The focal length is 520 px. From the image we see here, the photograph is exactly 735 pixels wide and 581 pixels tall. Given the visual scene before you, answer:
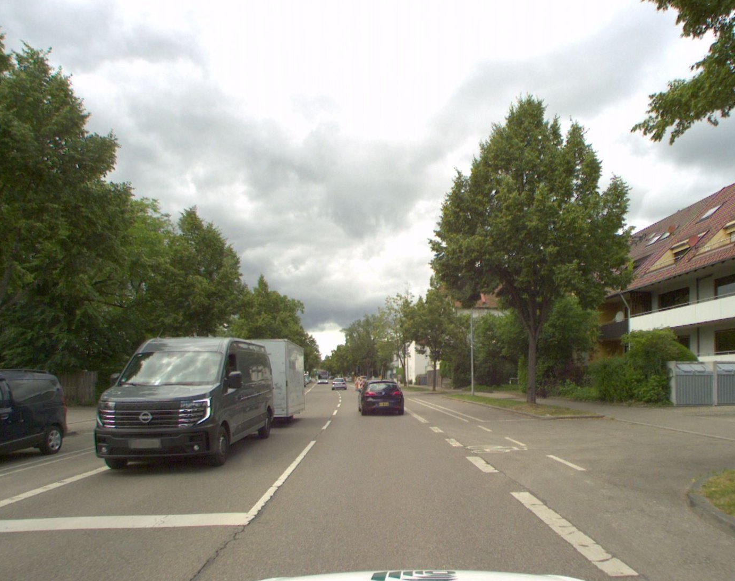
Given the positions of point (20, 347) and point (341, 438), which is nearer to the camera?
point (341, 438)

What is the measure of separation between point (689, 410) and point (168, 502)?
54.7 feet

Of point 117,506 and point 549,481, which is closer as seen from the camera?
point 117,506

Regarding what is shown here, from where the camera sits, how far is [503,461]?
8.65m

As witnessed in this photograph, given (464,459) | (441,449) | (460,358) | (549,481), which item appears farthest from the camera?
(460,358)

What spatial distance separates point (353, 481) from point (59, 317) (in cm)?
2771

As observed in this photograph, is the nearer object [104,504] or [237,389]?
[104,504]

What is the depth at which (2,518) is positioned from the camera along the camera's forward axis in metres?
6.02

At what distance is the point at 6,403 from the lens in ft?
33.8

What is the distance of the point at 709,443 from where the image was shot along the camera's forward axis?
9.98 m

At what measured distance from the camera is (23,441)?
10.3m

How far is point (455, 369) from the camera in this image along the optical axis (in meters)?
51.2

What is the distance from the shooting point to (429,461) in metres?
8.90

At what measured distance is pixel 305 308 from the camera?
80.7m

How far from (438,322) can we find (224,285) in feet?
64.1

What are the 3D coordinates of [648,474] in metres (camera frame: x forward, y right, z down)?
(7.09, 4.21, 2.68)

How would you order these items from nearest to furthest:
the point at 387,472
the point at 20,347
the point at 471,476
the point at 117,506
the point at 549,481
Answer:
the point at 117,506
the point at 549,481
the point at 471,476
the point at 387,472
the point at 20,347

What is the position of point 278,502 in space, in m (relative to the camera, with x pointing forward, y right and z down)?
(6.37, -1.14, 2.67)

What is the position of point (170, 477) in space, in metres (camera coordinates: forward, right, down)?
(8.21, -3.15, 2.99)

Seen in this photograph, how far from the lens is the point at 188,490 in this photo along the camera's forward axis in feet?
23.4

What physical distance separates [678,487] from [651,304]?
30298 mm

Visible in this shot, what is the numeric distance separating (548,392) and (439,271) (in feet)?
33.0

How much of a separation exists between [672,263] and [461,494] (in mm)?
28616
